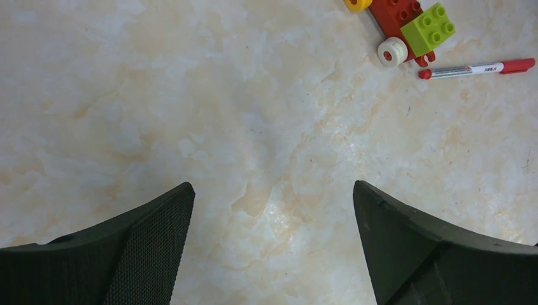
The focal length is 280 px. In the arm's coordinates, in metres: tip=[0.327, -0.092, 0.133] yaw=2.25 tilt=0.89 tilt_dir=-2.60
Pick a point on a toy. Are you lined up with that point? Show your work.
Toy: at (394, 13)
Where the gripper would land if lowered vertically: (254, 174)
Offset right in the image ≈ 0.128 m
Offset up in the image ≈ 0.150 m
Image right, in the arm's axes = (cos(yaw), sin(yaw)) = (cos(2.25), sin(2.25)) = (-0.628, 0.778)
Image up, in the arm's axes = (-sin(yaw), cos(yaw)) = (-0.778, -0.628)
Move = offset right × image right + offset up × image up = 0.128 × (-0.628, 0.778) + 0.150 × (-0.778, -0.628) = (-0.197, 0.005) m
Target = tip + move = (0.327, -0.092) + (-0.197, 0.005) = (0.130, -0.087) m
Distance to move = √((-0.197)² + 0.005²) = 0.197 m
Lined up (within 0.02 m)? 0.197 ≥ 0.02, so no
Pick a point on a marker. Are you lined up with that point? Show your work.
Marker: at (518, 66)
Where the gripper would land if lowered vertically: (254, 174)
Offset right in the image ≈ 0.294 m
Offset up in the image ≈ 0.117 m
Image right, in the arm's axes = (cos(yaw), sin(yaw)) = (cos(2.25), sin(2.25)) = (-0.628, 0.778)
Image up, in the arm's axes = (-sin(yaw), cos(yaw)) = (-0.778, -0.628)
Move = offset right × image right + offset up × image up = 0.294 × (-0.628, 0.778) + 0.117 × (-0.778, -0.628) = (-0.276, 0.155) m
Target = tip + move = (0.327, -0.092) + (-0.276, 0.155) = (0.051, 0.063) m
Distance to move = √((-0.276)² + 0.155²) = 0.317 m
Lined up (within 0.02 m)? 0.317 ≥ 0.02, so no
